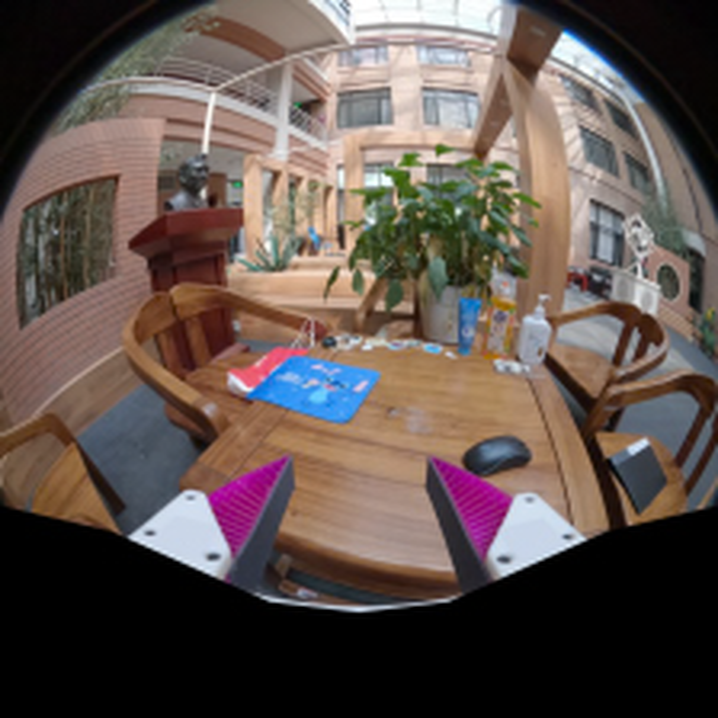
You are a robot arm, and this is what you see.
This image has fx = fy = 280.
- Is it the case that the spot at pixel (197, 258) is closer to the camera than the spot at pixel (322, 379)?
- no
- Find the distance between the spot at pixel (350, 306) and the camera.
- around 201.9cm
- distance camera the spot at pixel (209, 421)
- around 55.5cm
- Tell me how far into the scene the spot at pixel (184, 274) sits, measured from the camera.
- around 135.2cm
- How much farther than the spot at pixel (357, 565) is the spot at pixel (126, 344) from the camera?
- around 37.2cm
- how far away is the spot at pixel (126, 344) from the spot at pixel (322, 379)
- around 64.5cm
